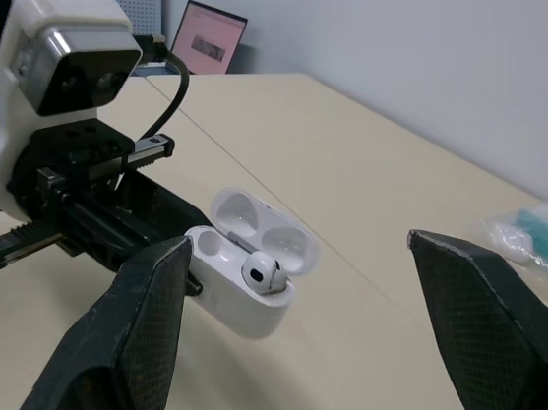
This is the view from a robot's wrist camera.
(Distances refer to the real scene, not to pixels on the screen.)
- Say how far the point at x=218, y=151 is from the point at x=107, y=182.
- Best guess: 31.2 cm.
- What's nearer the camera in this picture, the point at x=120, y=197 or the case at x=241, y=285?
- the case at x=241, y=285
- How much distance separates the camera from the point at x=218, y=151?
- 49.6 cm, roughly.
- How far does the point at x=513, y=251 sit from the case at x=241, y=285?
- approx 38.3 cm
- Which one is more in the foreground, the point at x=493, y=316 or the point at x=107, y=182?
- The closer one is the point at x=493, y=316.
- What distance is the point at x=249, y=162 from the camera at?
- It's 49.0 cm away.
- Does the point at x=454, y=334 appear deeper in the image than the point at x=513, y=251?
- No.
